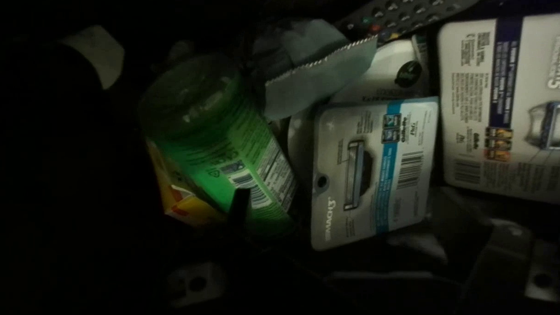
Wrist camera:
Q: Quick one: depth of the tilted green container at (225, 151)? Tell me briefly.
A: Close to 211 millimeters.
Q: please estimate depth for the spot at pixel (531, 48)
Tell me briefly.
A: Approximately 191 millimeters.
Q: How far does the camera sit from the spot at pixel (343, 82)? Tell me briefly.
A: Roughly 229 millimeters from the viewpoint.
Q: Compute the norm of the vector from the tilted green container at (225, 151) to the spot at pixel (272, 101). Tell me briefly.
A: Estimated: 43 millimeters.
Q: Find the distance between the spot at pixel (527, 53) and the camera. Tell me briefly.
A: Roughly 193 millimeters from the viewpoint.
